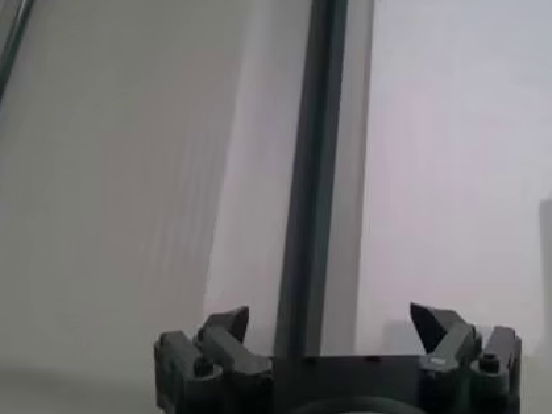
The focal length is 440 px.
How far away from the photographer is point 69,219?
1.210 meters

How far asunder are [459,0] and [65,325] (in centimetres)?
128.4

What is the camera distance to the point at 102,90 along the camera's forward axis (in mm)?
1298

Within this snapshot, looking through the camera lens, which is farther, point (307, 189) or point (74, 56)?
point (74, 56)

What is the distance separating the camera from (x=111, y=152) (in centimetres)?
123.0

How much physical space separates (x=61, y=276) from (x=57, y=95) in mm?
546

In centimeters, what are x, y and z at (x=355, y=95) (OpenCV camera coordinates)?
(20.0, -27.9, 108.1)

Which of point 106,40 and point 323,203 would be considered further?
point 106,40

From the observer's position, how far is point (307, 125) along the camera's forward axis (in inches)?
43.72

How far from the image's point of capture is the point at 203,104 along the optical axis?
119.0 centimetres

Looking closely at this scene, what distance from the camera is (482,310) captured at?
818 millimetres

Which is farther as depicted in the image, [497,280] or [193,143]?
[193,143]

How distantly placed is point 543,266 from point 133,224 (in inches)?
37.64

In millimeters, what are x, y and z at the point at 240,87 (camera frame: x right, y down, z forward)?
(-92, -319, 1181)

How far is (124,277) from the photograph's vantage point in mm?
1116

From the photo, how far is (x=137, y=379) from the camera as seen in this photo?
1.018m

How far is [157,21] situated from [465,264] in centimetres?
108.1

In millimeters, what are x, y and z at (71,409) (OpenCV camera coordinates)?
(-473, 471, 1037)

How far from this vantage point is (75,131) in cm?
128.3

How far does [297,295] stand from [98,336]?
0.507m

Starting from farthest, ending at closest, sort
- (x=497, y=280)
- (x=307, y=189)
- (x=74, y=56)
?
(x=74, y=56) > (x=307, y=189) > (x=497, y=280)

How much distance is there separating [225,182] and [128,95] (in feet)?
1.350

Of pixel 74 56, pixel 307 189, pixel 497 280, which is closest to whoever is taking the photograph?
pixel 497 280
